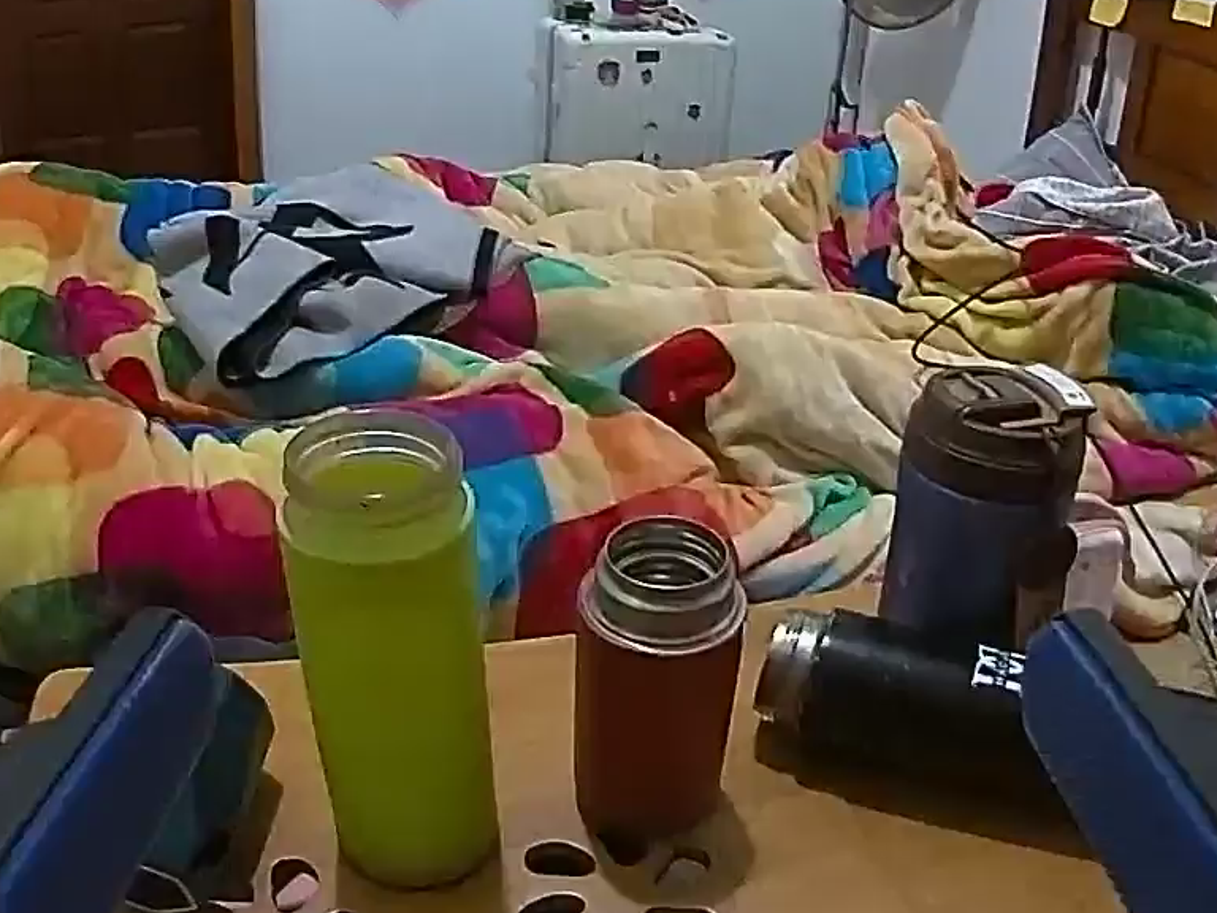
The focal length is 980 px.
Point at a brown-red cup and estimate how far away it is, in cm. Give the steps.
Pixel: (653, 688)
Edges: (574, 686), (735, 695)
Span in pixels = sqrt((735 - 574)^2 + (695 - 686)^2) = 161 px
Physical span ≈ 5.8 cm
Depth = focal length * physical span / span in pixels = 980 * 5.8 / 161 = 35.3 cm
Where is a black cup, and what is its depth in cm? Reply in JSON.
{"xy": [915, 706], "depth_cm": 36.9}
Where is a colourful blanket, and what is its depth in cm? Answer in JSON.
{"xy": [460, 332], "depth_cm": 89.7}
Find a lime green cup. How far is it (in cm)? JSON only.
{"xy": [392, 658], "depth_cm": 28.2}
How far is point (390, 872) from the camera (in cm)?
32.4
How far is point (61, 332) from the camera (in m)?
0.900
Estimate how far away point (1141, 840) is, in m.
0.079
